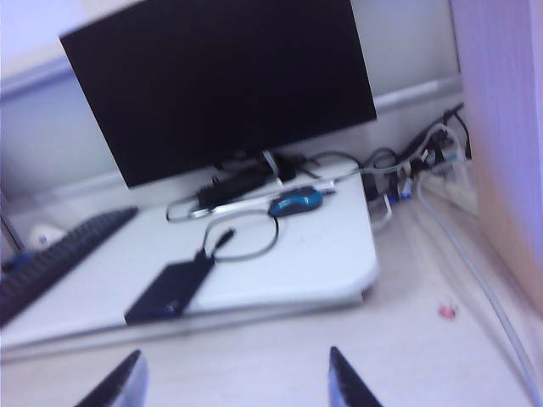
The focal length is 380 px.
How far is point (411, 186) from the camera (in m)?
0.71
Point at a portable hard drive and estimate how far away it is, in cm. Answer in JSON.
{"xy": [170, 291], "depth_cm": 50.6}
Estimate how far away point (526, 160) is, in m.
0.33
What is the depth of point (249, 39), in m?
0.68
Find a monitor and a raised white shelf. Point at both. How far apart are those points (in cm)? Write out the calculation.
Monitor: at (220, 84), depth ≈ 72.1 cm
Raised white shelf: at (339, 253), depth ≈ 48.2 cm
Offset across the image ≈ 33.9 cm
Depth offset = 72.1 - 48.2 = 23.9 cm
Total distance = sqrt(offset across the image^2 + depth offset^2) = sqrt(33.9^2 + 23.9^2) = 41.5 cm
